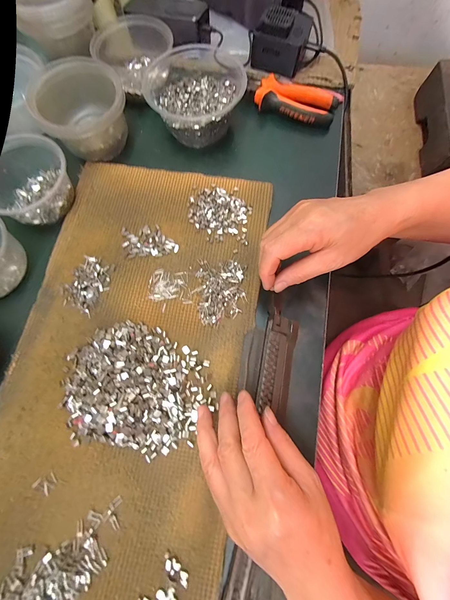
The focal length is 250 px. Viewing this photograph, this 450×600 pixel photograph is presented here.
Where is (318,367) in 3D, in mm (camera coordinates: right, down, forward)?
(106, 76, 282)

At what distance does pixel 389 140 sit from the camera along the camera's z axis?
0.400 m

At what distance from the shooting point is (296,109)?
370 mm

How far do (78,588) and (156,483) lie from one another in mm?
98

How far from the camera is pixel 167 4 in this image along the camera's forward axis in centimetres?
40.4

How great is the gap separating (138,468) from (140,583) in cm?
8.8

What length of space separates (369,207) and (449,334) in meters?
0.119

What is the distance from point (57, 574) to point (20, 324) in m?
0.258

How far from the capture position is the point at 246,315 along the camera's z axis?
0.957ft

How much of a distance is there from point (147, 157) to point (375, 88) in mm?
409

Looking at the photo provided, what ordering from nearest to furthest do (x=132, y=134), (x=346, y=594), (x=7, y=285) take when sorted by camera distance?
(x=346, y=594)
(x=7, y=285)
(x=132, y=134)

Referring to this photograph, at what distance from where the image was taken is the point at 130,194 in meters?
0.342

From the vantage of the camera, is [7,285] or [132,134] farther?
[132,134]

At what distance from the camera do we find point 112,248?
0.318m

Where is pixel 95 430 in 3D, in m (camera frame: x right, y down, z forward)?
(-0.130, 0.131, 0.251)

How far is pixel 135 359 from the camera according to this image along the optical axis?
0.263 metres

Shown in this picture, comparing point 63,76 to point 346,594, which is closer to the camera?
point 346,594

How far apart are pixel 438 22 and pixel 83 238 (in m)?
0.750

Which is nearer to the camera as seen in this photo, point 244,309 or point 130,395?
point 130,395

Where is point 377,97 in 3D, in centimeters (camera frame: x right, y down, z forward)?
(26.0, -34.6, 42.7)

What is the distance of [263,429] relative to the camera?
0.657 feet

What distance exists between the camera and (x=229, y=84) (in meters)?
0.353

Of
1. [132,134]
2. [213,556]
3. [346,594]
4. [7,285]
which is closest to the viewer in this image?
[346,594]
